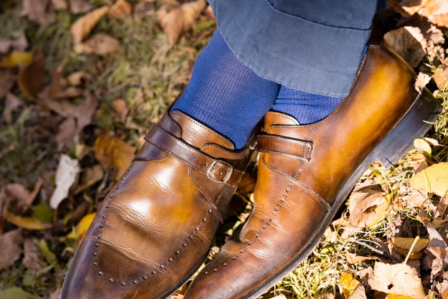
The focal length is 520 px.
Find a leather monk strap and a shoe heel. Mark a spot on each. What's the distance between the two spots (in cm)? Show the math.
Leather monk strap: pixel (194, 157), depth ≈ 44.1 cm
Shoe heel: pixel (408, 129), depth ≈ 47.2 cm
Gap in the image plane ≈ 19.5 cm
Depth gap = 47.2 - 44.1 = 3.1 cm
Distance = √(gap in the image plane² + depth gap²) = √(19.5² + 3.1²) = 19.7 cm
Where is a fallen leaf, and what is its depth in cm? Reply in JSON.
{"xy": [64, 179], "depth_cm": 58.9}
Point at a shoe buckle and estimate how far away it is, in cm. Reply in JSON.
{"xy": [223, 167], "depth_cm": 44.8}
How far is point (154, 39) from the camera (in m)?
0.648
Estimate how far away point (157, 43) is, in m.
0.642
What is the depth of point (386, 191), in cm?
47.5
